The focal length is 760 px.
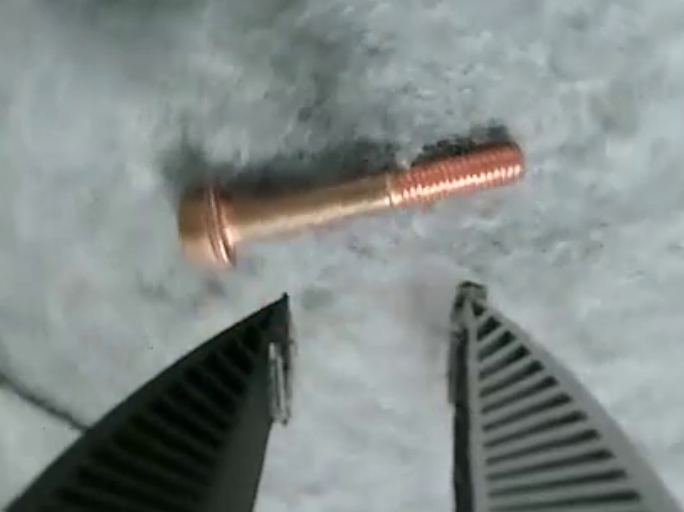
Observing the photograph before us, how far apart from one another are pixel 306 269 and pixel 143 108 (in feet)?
0.167

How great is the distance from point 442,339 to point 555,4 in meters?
0.078

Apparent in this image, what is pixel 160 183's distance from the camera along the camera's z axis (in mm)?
167

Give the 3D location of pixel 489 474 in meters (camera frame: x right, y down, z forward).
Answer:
(0.017, 0.025, 0.090)

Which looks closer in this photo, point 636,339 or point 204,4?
point 204,4

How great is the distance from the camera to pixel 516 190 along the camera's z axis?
0.552ft

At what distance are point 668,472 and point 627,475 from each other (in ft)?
0.382

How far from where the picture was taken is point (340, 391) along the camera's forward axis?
7.24 inches

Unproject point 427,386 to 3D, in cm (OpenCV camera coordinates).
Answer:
(2.0, 3.1, 18.4)

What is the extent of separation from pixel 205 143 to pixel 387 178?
0.133 ft

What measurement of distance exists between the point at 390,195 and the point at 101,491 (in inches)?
3.58

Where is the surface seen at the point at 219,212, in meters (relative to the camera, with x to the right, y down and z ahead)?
(-0.027, -0.010, 0.165)

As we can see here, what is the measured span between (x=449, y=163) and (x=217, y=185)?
51mm

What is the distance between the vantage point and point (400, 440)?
0.188 meters

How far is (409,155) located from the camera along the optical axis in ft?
0.543

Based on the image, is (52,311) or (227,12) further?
(52,311)

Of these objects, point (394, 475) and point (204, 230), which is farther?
point (394, 475)

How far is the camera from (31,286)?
0.175 metres

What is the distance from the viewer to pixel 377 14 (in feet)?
0.511

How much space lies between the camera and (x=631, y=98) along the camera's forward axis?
0.162 m

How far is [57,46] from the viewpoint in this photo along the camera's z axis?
6.19 inches
